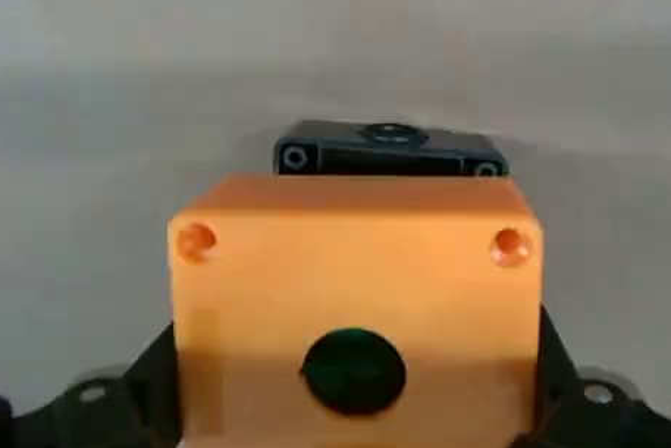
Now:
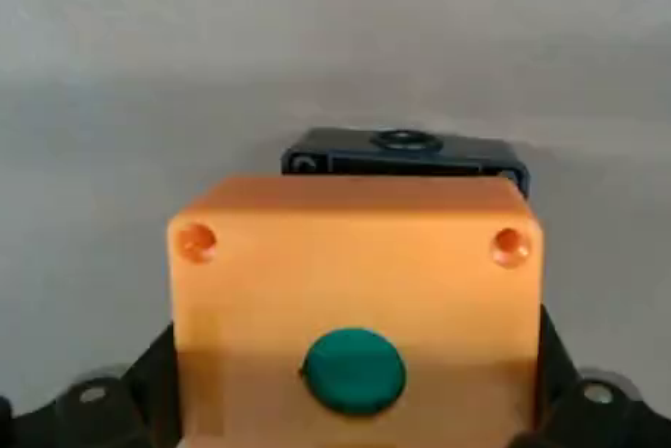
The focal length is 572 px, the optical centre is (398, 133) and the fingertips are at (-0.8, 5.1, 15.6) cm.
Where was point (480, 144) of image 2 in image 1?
[464, 138]
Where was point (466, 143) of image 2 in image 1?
[450, 136]
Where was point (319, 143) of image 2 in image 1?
[308, 134]
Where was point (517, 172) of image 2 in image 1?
[497, 165]
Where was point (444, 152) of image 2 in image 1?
[429, 144]
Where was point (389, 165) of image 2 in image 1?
[377, 156]
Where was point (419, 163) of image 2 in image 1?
[405, 155]
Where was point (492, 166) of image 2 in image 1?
[474, 158]
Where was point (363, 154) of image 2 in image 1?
[351, 146]
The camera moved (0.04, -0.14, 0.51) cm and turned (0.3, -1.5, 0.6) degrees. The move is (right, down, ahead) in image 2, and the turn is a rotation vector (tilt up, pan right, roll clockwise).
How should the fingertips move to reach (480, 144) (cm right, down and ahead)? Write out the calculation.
Match in image 1: (464, 138)
Lens distortion: small
With the camera's turn undone = (464, 138) rotated by (-0.3, 1.5, -0.6) degrees = (479, 140)
Shift in y = 140 - 144 = -4 px, too small to triangulate
Depth ≈ 18.0 cm
Right of the camera = (x - centre x) * depth / focal length = (480 - 398) * 18.0 / 572 = 2.6 cm
Down from the camera = (y - centre y) * depth / focal length = (144 - 133) * 18.0 / 572 = 0.3 cm
From the fingertips = (right, down, depth) - fingertips = (2.6, 0.3, 18.0) - (-0.8, 5.1, 15.6) = (3.4, -4.8, 2.4) cm
Between the fingers? no
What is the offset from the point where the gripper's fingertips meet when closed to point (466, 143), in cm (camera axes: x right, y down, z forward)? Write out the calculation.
Match in image 1: (450, 136)
Lens distortion: small
With the camera's turn undone = (450, 136) rotated by (-0.3, 1.5, -0.6) degrees = (465, 138)
Shift in y = 138 - 143 = -5 px, too small to triangulate
Depth ≈ 18.1 cm
Right of the camera = (x - centre x) * depth / focal length = (466 - 398) * 18.1 / 572 = 2.2 cm
Down from the camera = (y - centre y) * depth / focal length = (143 - 133) * 18.1 / 572 = 0.3 cm
From the fingertips = (right, down, depth) - fingertips = (2.2, 0.3, 18.1) - (-0.8, 5.1, 15.6) = (3.0, -4.8, 2.5) cm
Between the fingers? no
